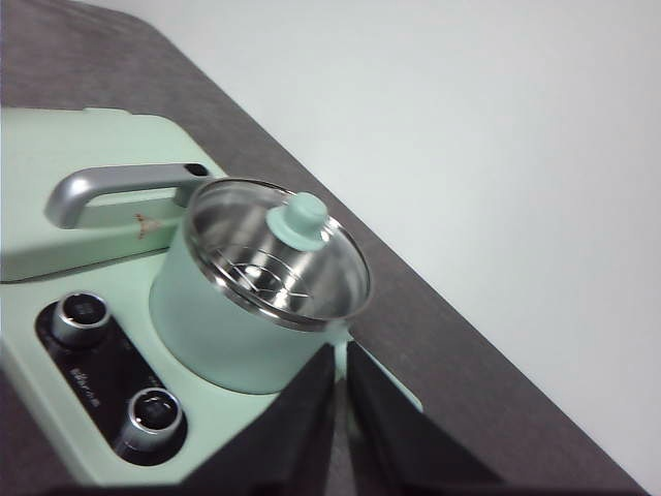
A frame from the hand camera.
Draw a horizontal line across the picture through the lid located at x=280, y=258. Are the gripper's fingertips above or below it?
In the picture, the gripper's fingertips are below the lid located at x=280, y=258.

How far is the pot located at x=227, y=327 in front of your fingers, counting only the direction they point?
7 in along the approach axis.

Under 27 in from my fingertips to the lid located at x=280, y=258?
Yep.

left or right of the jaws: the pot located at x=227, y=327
Left, that's it.

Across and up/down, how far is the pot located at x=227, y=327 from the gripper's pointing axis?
It's 3 in to the left and 4 in down.

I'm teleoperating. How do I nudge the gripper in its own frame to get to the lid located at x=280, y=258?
In the end effector's own frame, reaching the lid located at x=280, y=258 takes a move of 2 in to the left, 4 in down and 11 in forward.

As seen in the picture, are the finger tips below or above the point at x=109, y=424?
The finger tips appear above the point at x=109, y=424 in the picture.

